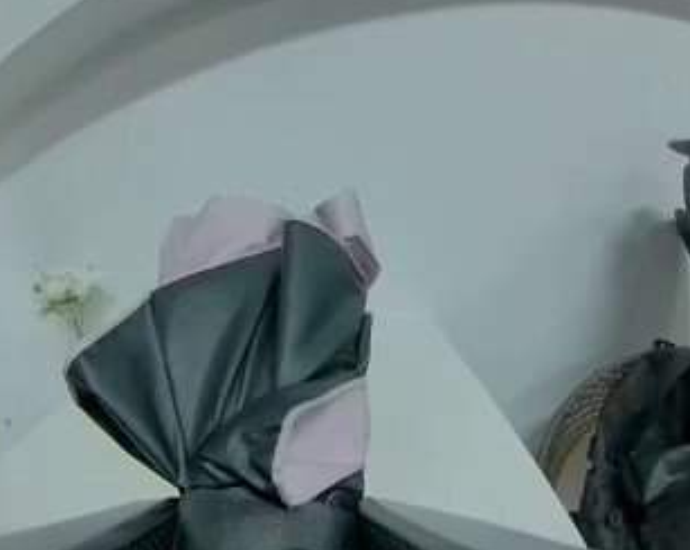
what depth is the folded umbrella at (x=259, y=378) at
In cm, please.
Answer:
Approximately 9.7 cm
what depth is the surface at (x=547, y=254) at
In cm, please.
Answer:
Approximately 62.4 cm
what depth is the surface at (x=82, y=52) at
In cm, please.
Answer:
Approximately 51.8 cm
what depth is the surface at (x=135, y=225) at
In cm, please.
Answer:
Approximately 60.8 cm
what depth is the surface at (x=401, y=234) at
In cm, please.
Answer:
Approximately 62.0 cm
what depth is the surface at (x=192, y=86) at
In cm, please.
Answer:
Approximately 56.7 cm
